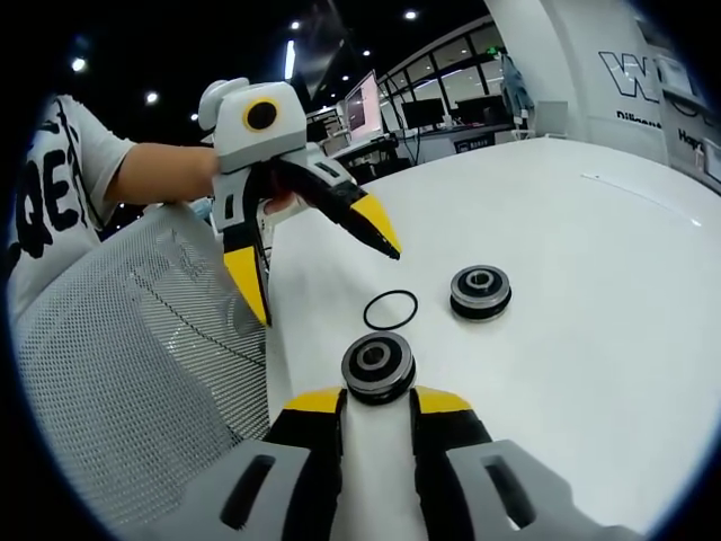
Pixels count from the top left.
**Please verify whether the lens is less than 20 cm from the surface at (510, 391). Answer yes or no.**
Yes

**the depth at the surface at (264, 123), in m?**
Roughly 0.134 m from the viewpoint.

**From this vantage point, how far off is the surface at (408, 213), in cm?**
It's about 34.7 cm away.

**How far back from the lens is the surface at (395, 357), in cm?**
About 12.4 cm.

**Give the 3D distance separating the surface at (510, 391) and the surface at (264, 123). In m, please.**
Somewhere around 0.230 m.

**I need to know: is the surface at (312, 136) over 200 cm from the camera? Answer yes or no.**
Yes

